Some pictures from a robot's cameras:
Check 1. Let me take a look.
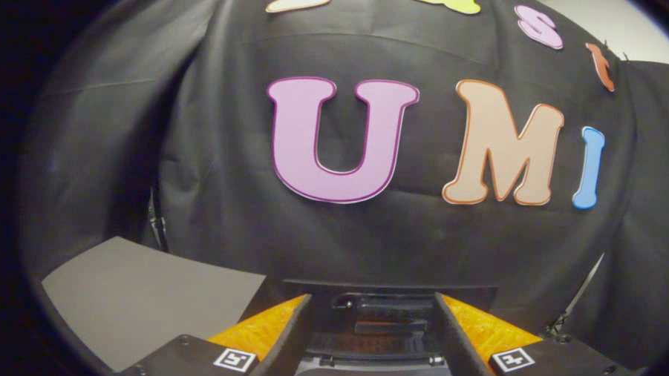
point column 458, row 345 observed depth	75 mm
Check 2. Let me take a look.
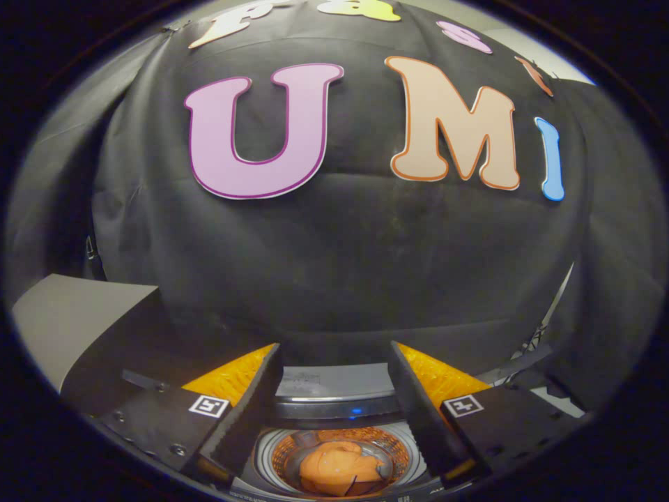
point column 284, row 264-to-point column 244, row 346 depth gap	67 mm
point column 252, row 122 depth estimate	296 mm
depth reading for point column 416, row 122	300 mm
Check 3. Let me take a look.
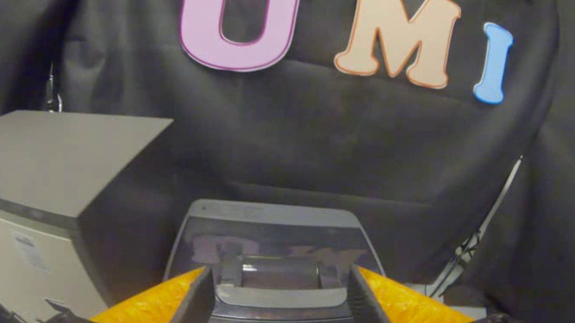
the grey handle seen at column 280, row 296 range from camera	380 mm
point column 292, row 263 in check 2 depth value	389 mm
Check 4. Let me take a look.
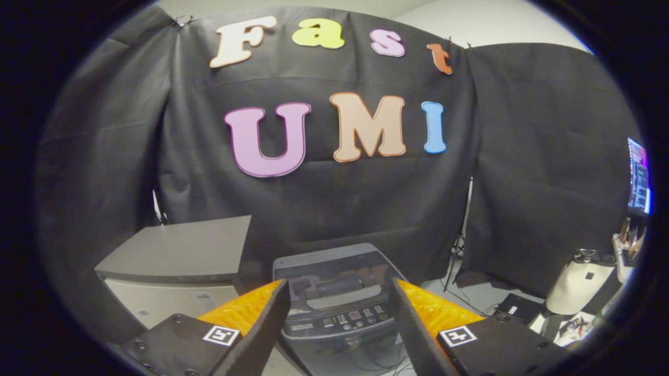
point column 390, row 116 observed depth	762 mm
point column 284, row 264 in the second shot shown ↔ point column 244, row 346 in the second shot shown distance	263 mm
